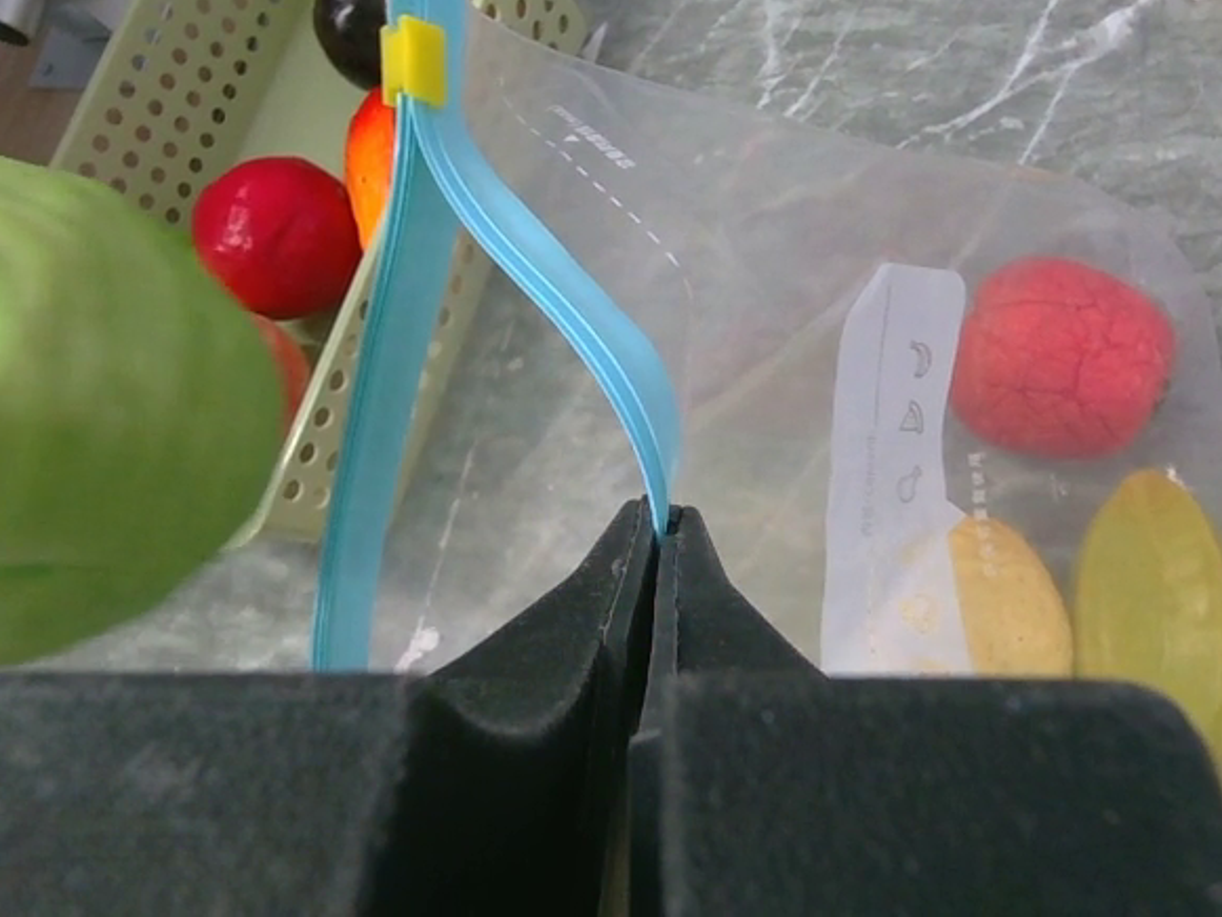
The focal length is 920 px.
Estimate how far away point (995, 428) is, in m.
0.303
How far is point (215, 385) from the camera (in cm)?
14.6
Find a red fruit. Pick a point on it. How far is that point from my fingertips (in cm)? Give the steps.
Where the fingertips would meet: at (660, 523), depth ~ 14.9 cm
Red fruit: at (1061, 358), depth ~ 28.8 cm
Ahead = object depth - fingertip depth = 28.8 - 14.9 = 13.9 cm
Right of the fingertips ~ 12.1 cm
Down from the fingertips ~ -3.4 cm
Distance = sqrt(ahead**2 + right**2 + down**2) = sqrt(13.9**2 + 12.1**2 + (-3.4)**2) = 18.7 cm
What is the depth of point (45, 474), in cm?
12.6
